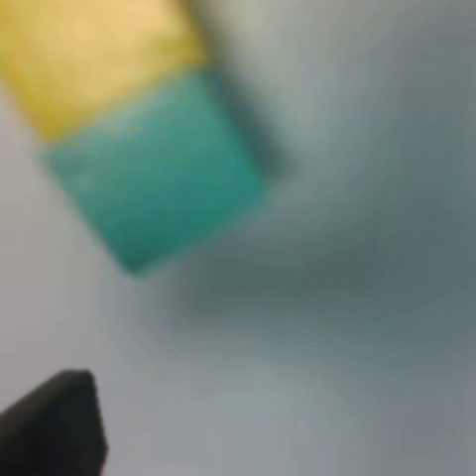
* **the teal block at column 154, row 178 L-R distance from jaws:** 4.4 cm to the left
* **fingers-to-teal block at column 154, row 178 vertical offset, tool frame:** 2.7 cm up
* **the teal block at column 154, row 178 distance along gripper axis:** 5.3 cm
